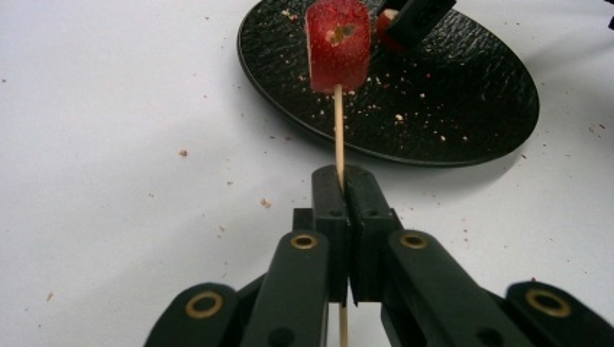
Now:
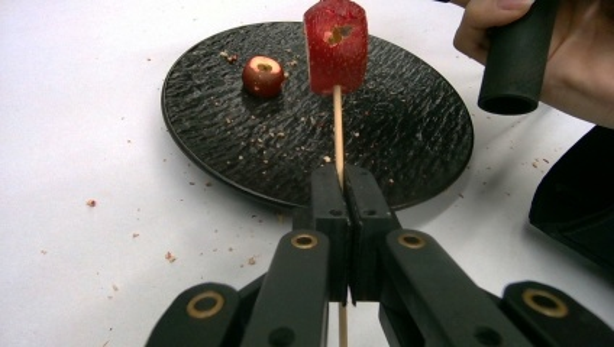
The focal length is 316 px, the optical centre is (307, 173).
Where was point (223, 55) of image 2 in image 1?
[285, 14]
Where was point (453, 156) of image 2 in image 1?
[521, 117]
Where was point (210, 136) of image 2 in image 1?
[289, 92]
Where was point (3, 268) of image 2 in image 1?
[120, 207]
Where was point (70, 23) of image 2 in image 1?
out of view
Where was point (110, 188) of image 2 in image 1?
[197, 140]
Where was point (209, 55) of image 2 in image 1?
[272, 14]
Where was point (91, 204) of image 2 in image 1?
[184, 154]
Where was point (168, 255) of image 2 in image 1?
[263, 201]
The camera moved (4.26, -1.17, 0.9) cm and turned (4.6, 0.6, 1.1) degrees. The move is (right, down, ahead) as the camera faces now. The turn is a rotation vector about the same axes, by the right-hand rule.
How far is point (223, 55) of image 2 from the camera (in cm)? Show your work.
In image 1: (285, 14)
Lens distortion: small
With the camera's turn undone = (285, 14) rotated by (-4.6, -0.6, -1.1) degrees = (280, 45)
Disparity in x = 280 - 223 = 57 px
Pixels from centre = 280 - 307 = -27 px
Depth = (focal length × move right - pixels from centre × move ahead) / disparity = (316 × 4.26 - (-27) × 0.9) / 57 = (1346.16 - (-24.3)) / 57 = 1370.46 / 57 = 24.0 cm
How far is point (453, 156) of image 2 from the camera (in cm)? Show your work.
In image 1: (521, 117)
Lens distortion: small
With the camera's turn undone = (521, 117) rotated by (-4.6, -0.6, -1.1) degrees = (513, 139)
Disparity in x = 513 - 453 = 60 px
Pixels from centre = 513 - 307 = 206 px
Depth = (focal length × move right - pixels from centre × move ahead) / disparity = (316 × 4.26 - 206 × 0.9) / 60 = (1346.16 - 185.4) / 60 = 1160.76 / 60 = 19.3 cm
